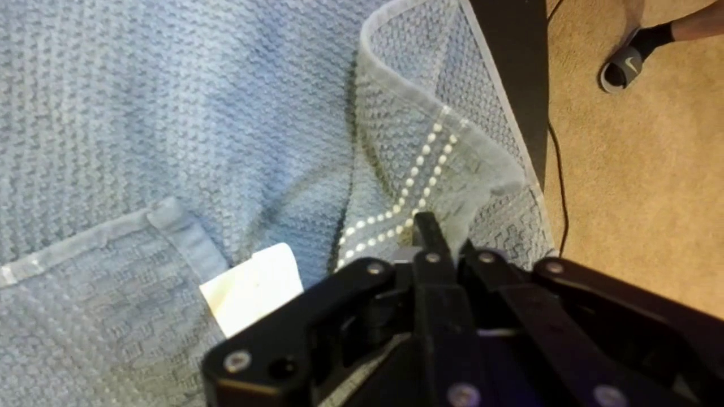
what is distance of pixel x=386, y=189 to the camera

21.0 cm

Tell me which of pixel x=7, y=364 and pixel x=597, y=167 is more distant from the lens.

pixel x=597, y=167

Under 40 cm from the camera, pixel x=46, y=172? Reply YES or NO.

YES

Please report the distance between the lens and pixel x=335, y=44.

20.1 cm

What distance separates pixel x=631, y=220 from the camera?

160.1 cm

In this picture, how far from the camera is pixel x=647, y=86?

151.2 cm

